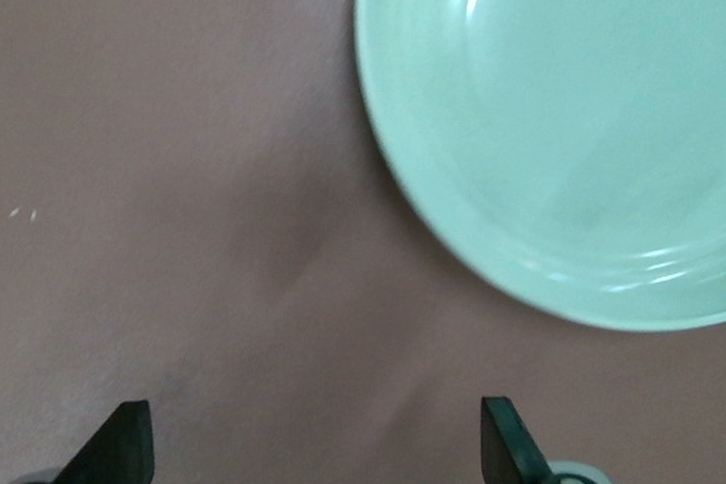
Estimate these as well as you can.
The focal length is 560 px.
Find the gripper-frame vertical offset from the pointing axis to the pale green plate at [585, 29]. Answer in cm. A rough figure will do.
up by 12 cm
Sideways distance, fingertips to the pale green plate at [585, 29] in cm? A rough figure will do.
right by 9 cm
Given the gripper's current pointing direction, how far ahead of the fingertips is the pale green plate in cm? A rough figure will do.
roughly 4 cm
